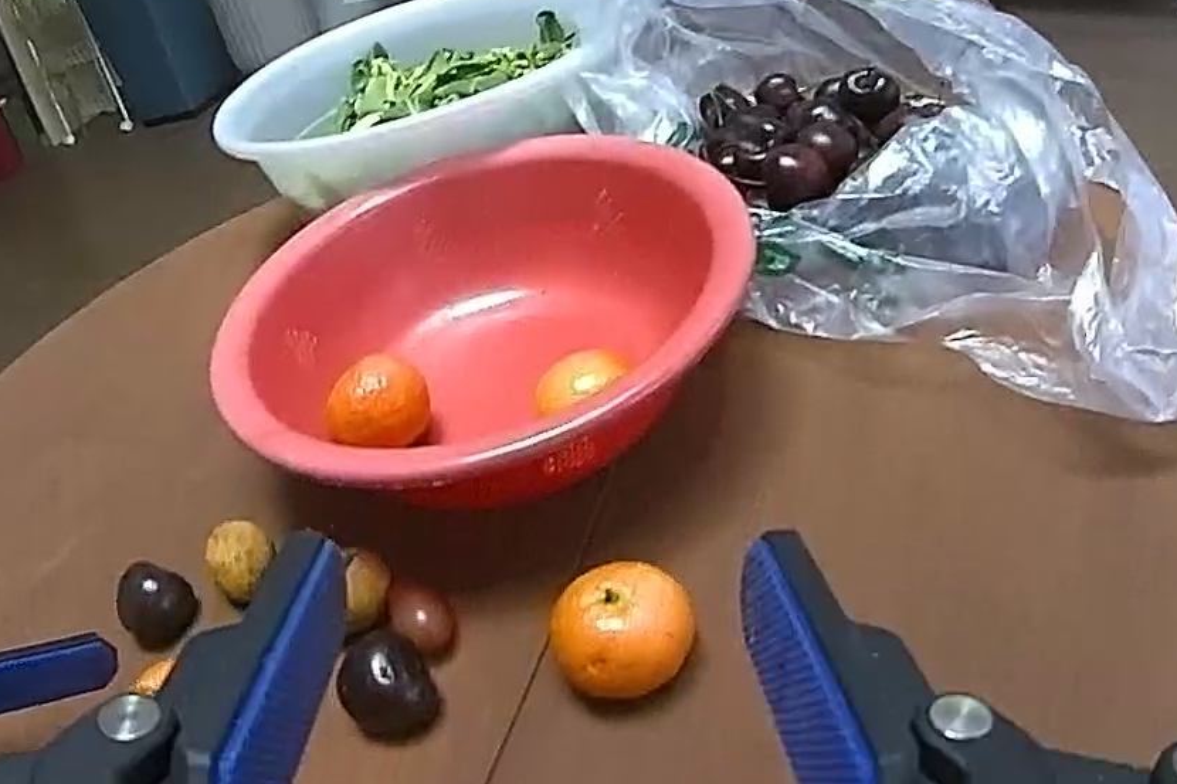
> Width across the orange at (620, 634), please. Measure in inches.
1.5 in
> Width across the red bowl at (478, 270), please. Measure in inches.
7.0 in
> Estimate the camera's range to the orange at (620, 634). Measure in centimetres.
20.6 cm
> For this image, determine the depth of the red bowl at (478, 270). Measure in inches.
14.9 in
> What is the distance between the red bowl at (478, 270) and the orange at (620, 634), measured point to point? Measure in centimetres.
20.6 cm
